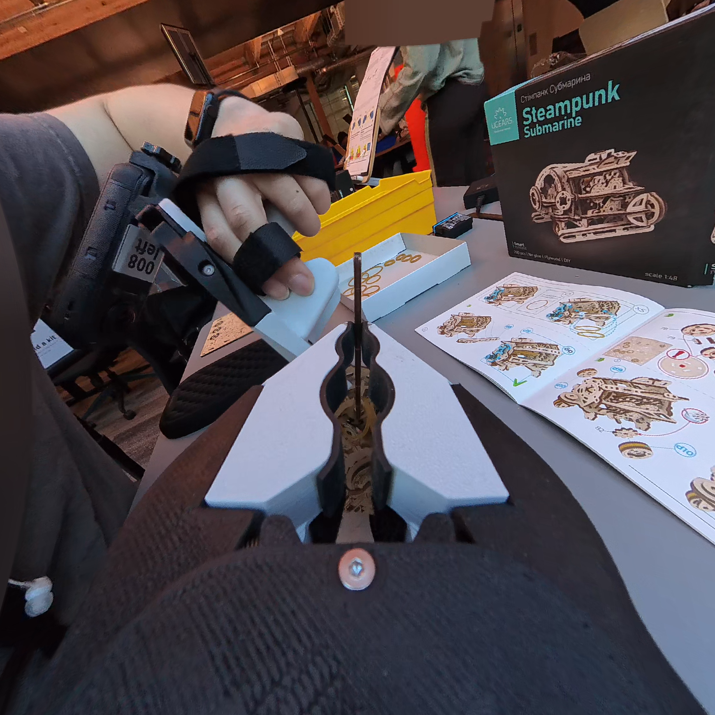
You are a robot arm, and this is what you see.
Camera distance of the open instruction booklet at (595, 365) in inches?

8.7 inches

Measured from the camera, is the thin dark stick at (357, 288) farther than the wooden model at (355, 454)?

no

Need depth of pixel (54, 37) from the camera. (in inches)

133.2 inches

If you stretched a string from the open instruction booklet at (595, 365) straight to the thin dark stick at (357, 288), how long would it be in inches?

7.7 inches

